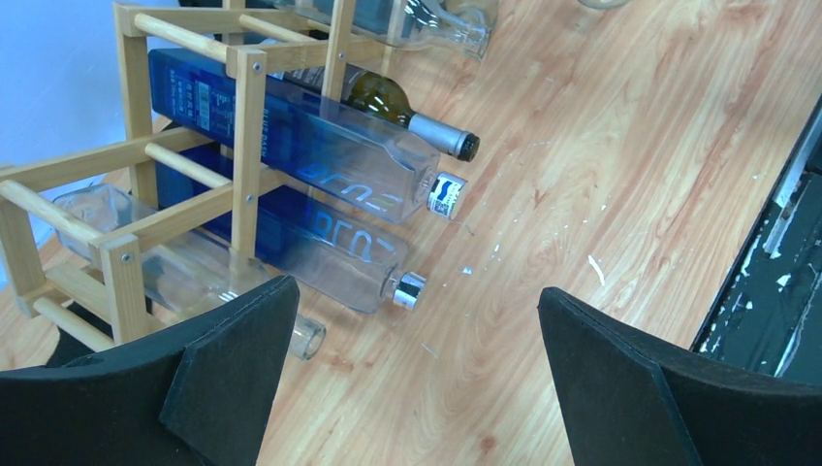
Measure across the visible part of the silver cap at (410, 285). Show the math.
True size ~ 3.1 cm
Edge pixels: (401, 305), (416, 274)
Size in pixels = sqrt((416 - 401)**2 + (305 - 274)**2) = 34 px
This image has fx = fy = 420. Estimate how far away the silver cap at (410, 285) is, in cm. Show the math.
Distance from the camera = focal length * true size / size in pixels = 420 * 3.1 / 34 = 38.3 cm
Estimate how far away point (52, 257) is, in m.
0.53
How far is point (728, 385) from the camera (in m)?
0.06
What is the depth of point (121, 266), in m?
0.26
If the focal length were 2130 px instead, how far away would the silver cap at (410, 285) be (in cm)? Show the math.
Distance from the camera = focal length * true size / size in pixels = 2130 * 3.1 / 34 = 194.2 cm
